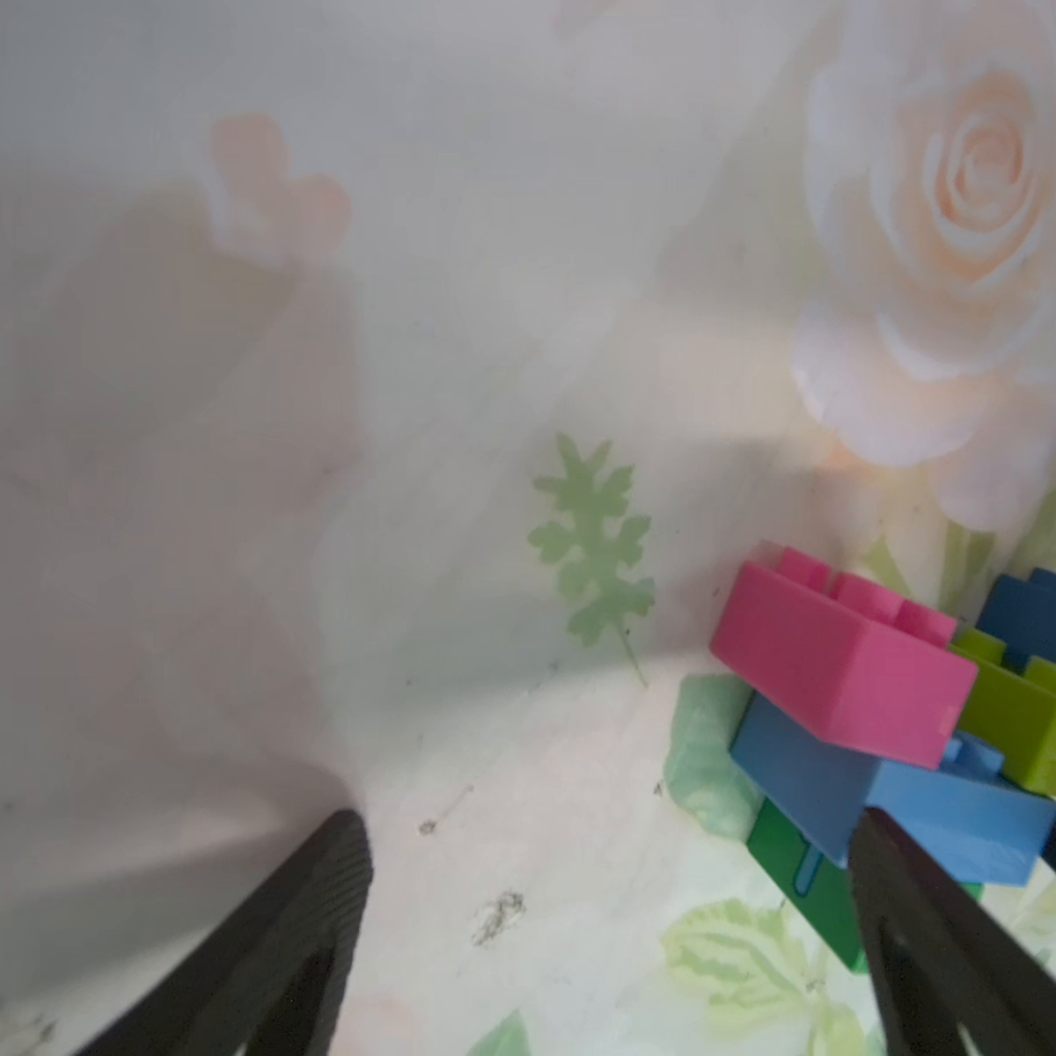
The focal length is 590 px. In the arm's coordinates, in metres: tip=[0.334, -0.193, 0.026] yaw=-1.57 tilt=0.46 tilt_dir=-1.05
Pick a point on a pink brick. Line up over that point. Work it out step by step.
Pink brick: pixel (846, 657)
Going straight down, the gripper lands at: (573, 770)
Gap right in the image ≈ 0.039 m
Gap up in the image ≈ 0.026 m
Image right, in the arm's axes = (cos(yaw), sin(yaw)) = (cos(-1.57), sin(-1.57)) = (0.001, -1.000)
Image up, in the arm's axes = (-sin(yaw), cos(yaw)) = (1.000, 0.001)
Move = gap right × image right + gap up × image up = 0.039 × (0.001, -1.000) + 0.026 × (1.000, 0.001) = (0.026, -0.039) m
New position = tip + move = (0.334, -0.193) + (0.026, -0.039) = (0.360, -0.232) m
Distance to move = √(0.026² + (-0.039)²) = 0.047 m
Lined up before the move (within 0.02 m)? 0.047 ≥ 0.02, so no
